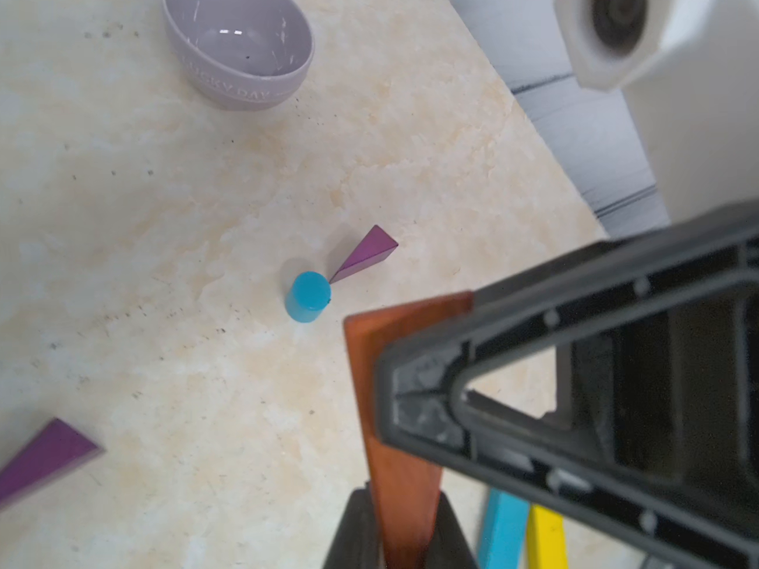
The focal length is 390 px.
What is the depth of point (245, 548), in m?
0.24
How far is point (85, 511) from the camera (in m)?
0.21
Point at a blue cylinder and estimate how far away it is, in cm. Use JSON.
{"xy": [308, 295], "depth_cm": 28.1}
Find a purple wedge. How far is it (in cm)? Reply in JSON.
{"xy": [367, 253], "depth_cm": 32.2}
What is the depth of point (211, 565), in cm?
22.6
